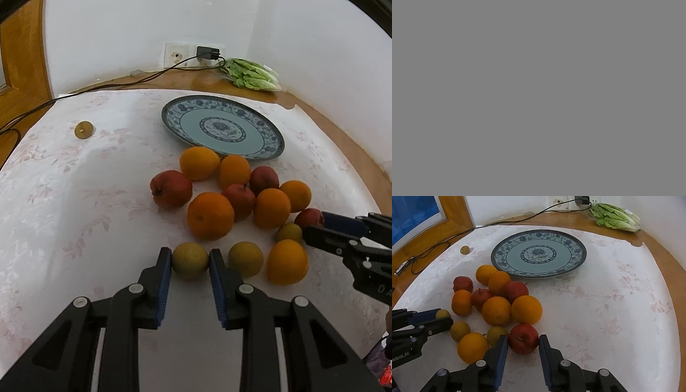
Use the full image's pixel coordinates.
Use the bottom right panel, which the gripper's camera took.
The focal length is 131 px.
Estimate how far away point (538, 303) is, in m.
0.131
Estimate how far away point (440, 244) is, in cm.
43.1
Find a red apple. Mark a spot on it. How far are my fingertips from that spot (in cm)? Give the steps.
Where the fingertips would meet: at (524, 341), depth ≈ 12.9 cm
Red apple: at (523, 338), depth ≈ 11.5 cm
Forward = object depth - fingertip depth = 11.5 - 12.9 = -1.4 cm
Right of the fingertips ≈ -0.1 cm
Down from the fingertips ≈ -0.6 cm
Straight-line distance = sqrt(forward^2 + right^2 + down^2) = sqrt((-1.4)^2 + (-0.1)^2 + (-0.6)^2) = 1.5 cm
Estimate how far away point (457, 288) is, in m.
0.180
